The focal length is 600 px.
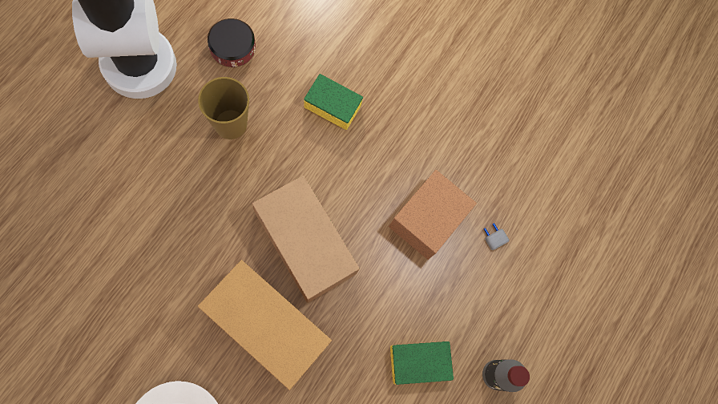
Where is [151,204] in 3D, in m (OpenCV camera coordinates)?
(-0.358, 0.005, 1.040)

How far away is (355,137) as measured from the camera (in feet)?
3.635

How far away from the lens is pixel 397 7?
1.187 metres

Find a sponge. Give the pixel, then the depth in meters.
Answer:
[421,362], 0.984 meters

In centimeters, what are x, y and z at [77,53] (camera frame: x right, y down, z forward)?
(-51.2, -27.0, 109.9)

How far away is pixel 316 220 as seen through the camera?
0.995 meters

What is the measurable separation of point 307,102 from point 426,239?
0.327 meters

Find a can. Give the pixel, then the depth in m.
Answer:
(231,42), 1.095 m

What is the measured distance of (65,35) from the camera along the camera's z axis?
1105 mm

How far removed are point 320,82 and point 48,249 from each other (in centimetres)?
54.2

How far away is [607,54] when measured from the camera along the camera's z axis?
1.205 meters

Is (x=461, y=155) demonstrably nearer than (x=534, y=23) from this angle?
Yes

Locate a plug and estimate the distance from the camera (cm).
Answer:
(496, 238), 106.7 cm

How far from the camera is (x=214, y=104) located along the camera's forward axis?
105.2 centimetres

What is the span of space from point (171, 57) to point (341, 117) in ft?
1.059

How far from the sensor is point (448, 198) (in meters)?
1.025

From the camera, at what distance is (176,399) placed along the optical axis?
957mm

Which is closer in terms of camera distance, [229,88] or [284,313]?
[284,313]

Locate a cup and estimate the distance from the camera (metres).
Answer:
[225, 106], 1.079 metres

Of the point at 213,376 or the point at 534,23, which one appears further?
the point at 534,23

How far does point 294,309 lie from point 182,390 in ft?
0.729
